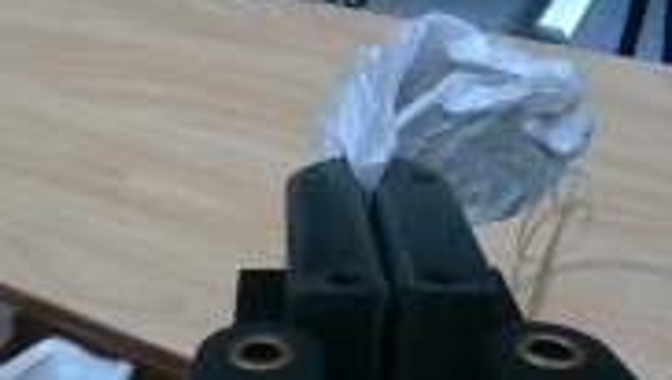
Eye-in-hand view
| distance between the wooden table @ x=108, y=101 and the surface at x=120, y=219 (inches) | 4 |
| distance between the surface at x=1, y=38 and the surface at x=86, y=293 (inches) | 10 |
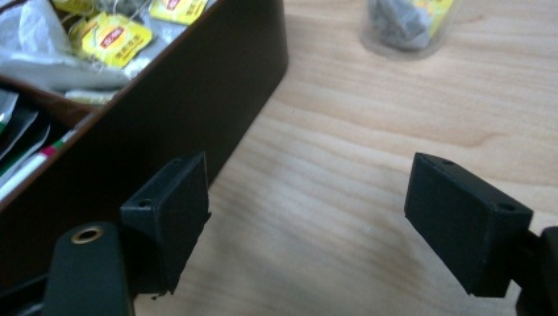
| distance between the surface at x=462, y=45 and the surface at x=492, y=286 (inches) | 6 |
| distance between the surface at x=237, y=213 and the surface at x=337, y=99 (inches) | 3 |
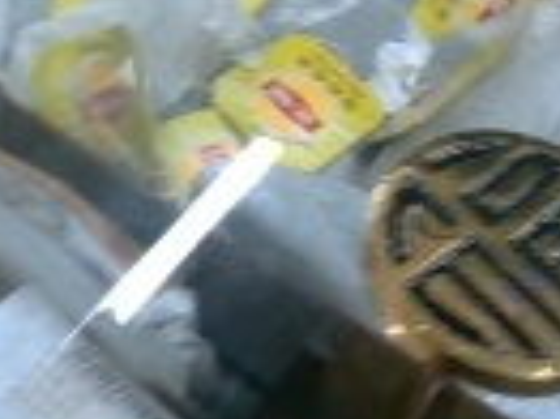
| distance between the surface at x=314, y=32 and the surface at x=177, y=288 (inches) | 3 |
| distance between the tea bags @ x=288, y=79 and the surface at x=395, y=211 (inches) | 4 |
